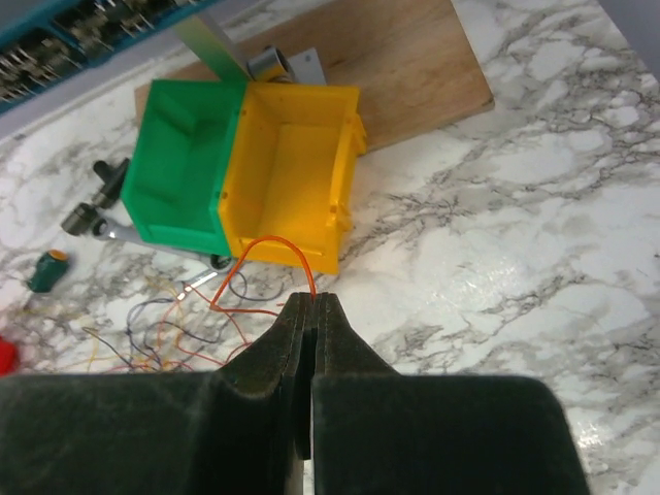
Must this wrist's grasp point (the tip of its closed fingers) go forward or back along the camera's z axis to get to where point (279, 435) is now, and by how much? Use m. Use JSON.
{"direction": "back", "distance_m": 0.094}

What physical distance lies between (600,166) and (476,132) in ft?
0.413

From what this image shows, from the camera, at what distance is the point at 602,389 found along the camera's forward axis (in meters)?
0.356

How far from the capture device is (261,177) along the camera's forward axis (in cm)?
45.9

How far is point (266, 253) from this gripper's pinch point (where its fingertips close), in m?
0.285

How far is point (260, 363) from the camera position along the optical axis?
0.083 meters

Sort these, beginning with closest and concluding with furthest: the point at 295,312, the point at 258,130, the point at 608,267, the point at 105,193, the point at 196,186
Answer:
1. the point at 295,312
2. the point at 608,267
3. the point at 258,130
4. the point at 196,186
5. the point at 105,193

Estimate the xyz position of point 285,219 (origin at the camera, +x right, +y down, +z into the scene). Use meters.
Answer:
(-0.055, -0.035, 0.467)

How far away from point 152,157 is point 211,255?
0.424 ft

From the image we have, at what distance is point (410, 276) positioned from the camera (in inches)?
16.75

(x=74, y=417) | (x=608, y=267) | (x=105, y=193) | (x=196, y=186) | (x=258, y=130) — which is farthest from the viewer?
(x=105, y=193)

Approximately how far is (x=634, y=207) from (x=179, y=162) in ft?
1.637

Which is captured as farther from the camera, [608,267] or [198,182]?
[198,182]

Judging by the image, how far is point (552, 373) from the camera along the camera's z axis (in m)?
0.369

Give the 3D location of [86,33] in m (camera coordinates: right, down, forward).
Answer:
(-0.133, -0.117, 0.216)

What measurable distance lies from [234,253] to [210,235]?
0.032 metres

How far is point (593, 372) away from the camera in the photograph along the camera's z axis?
1.184ft

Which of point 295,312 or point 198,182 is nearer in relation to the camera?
point 295,312

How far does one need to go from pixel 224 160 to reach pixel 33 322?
0.378 m

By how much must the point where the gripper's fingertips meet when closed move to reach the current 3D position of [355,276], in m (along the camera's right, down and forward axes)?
(0.031, 0.010, 0.292)

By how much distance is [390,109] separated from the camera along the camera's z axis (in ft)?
1.527

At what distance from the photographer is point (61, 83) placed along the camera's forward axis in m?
0.246

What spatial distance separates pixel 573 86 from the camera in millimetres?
427

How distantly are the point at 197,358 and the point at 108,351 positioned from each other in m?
0.128

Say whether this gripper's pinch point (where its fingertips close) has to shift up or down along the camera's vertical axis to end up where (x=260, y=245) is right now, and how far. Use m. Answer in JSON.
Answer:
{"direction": "up", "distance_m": 0.024}

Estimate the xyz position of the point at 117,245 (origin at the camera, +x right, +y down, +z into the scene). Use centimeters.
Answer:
(-28.9, -0.5, 53.8)

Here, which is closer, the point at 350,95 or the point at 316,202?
the point at 350,95
